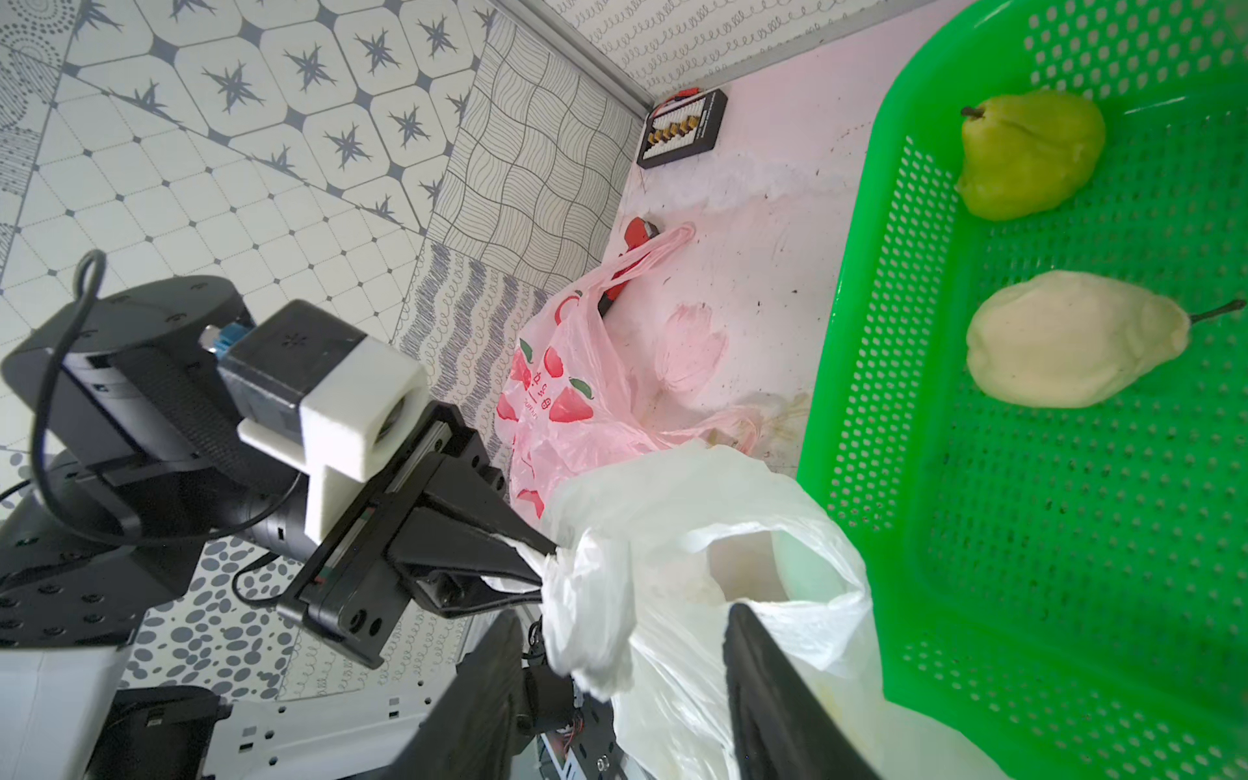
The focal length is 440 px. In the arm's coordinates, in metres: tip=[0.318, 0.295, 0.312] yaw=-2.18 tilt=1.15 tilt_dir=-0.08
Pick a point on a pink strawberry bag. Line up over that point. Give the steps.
Pink strawberry bag: at (574, 392)
Going straight down, the gripper lands at: (978, 618)
Offset right in the image ~ -0.297 m
Offset up in the image ~ 0.211 m
Image right, in the arm's axes = (cos(yaw), sin(yaw)) = (cos(-2.18), sin(-2.18)) = (-0.572, -0.820)
Image up, in the arm's axes = (-sin(yaw), cos(yaw)) = (0.820, -0.572)
Move = offset right * image right + offset up * image up = -0.297 * (-0.572, -0.820) + 0.211 * (0.820, -0.572) = (0.343, 0.123) m
Goal = tip + move = (0.318, 0.295) + (0.343, 0.123) = (0.661, 0.418) m
Distance to move = sqrt(0.343**2 + 0.123**2) = 0.364 m
Already lined up (within 0.02 m)? 0.364 >= 0.02, so no
